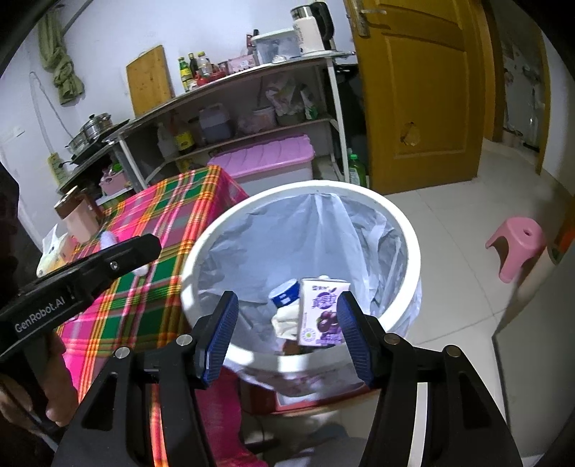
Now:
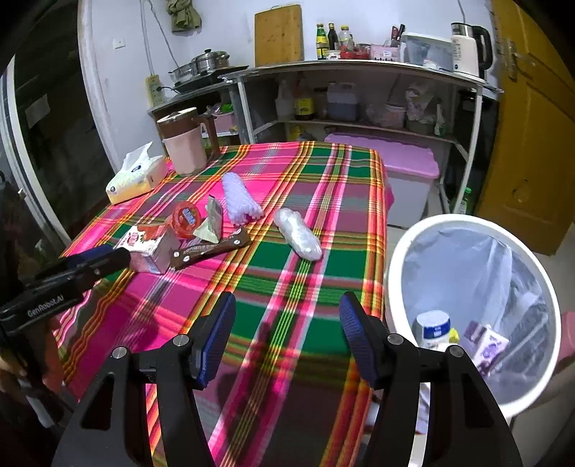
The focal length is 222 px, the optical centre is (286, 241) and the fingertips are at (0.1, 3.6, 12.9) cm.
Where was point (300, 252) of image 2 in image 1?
[135, 272]
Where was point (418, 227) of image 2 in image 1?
[220, 218]
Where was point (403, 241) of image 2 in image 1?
[201, 237]
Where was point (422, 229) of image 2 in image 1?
[223, 219]
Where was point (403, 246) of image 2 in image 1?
[200, 241]
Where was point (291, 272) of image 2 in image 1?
[134, 288]
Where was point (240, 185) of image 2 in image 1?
[109, 240]
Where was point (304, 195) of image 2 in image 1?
[151, 229]
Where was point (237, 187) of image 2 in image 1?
[105, 242]
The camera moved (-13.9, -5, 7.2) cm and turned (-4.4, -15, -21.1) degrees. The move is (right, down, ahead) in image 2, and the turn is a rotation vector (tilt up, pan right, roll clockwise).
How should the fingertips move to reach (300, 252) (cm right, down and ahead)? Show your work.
In image 1: (135, 272)
Lens distortion: too large to triangulate
Estimated depth ≈ 20.5 cm
Right of the camera = (x − centre x) × depth / focal length = (300 − 286) × 20.5 / 222 = 1.3 cm
Down from the camera = (y − centre y) × depth / focal length = (252 − 241) × 20.5 / 222 = 1.0 cm
Offset = (right, down, depth) − fingertips = (1.3, 1.0, 20.5) − (0.1, 3.6, 12.9) = (1.2, -2.6, 7.6) cm
Between the fingers? no
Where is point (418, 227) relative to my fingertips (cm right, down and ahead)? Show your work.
In image 1: (220, 218)
Lens distortion: too large to triangulate
Estimated depth ≈ 21.4 cm
Right of the camera ≈ 14.7 cm
Down from the camera ≈ -1.6 cm
Offset = (right, down, depth) − fingertips = (14.7, -1.6, 21.4) − (0.1, 3.6, 12.9) = (14.6, -5.2, 8.5) cm
Between the fingers? no
